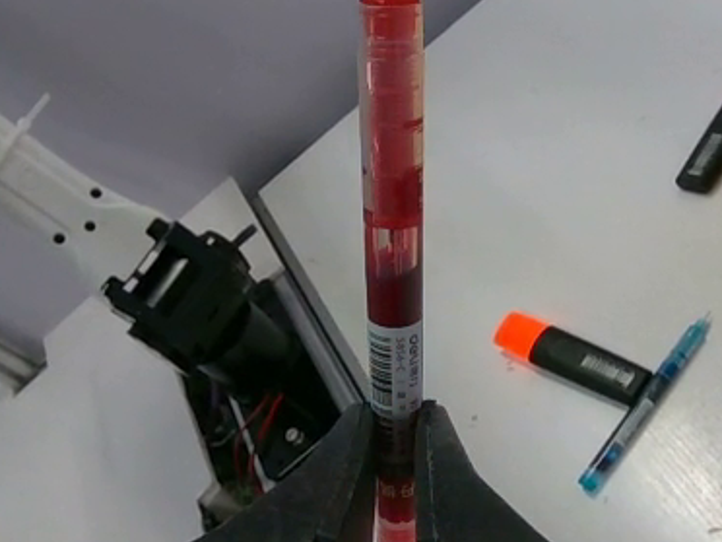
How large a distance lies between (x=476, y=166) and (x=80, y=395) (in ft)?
1.417

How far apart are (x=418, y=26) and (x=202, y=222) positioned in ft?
2.315

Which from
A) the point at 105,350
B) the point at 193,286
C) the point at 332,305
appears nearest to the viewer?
the point at 193,286

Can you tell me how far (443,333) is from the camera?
0.524 metres

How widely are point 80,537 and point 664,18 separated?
2.038 feet

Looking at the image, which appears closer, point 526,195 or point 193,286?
point 193,286

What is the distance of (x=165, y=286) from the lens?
1.623ft

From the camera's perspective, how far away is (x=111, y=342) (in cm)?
77.0

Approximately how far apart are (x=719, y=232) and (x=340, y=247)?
0.312 m

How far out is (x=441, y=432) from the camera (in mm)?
124

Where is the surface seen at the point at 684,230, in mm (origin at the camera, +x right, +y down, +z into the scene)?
(201, -26, 461)

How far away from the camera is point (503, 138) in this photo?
0.616 meters

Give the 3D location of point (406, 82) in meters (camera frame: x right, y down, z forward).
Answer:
(0.007, -0.027, 0.114)

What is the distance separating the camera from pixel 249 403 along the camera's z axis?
57.8 centimetres

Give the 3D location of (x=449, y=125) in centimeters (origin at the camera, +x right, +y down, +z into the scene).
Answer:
(7.8, -12.6, 67.1)

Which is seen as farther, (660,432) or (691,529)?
(660,432)

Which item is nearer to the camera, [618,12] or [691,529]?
[691,529]

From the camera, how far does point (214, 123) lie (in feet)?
2.585

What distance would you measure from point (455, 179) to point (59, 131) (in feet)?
1.240

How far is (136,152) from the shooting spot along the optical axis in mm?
774

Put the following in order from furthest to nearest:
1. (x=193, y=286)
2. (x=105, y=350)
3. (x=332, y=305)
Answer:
(x=105, y=350) > (x=332, y=305) > (x=193, y=286)

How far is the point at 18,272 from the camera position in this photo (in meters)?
0.801

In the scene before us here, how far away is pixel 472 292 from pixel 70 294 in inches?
19.18
